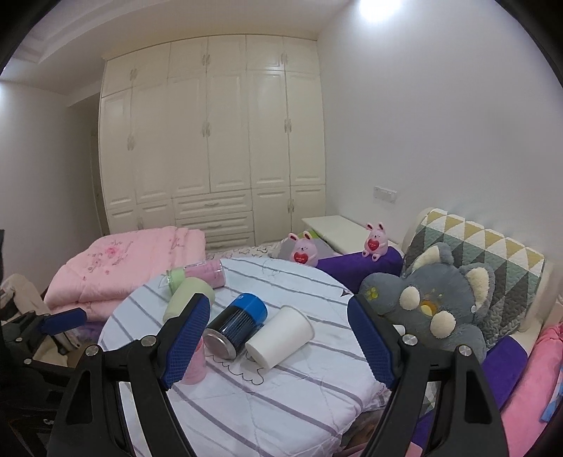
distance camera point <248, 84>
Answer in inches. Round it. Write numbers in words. Sixty-five inches.
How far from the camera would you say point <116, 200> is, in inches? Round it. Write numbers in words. Sixty-seven inches.
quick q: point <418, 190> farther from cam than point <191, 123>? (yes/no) No.
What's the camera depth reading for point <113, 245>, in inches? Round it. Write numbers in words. Forty-five inches.
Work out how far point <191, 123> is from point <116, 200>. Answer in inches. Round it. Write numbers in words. Forty-one inches.
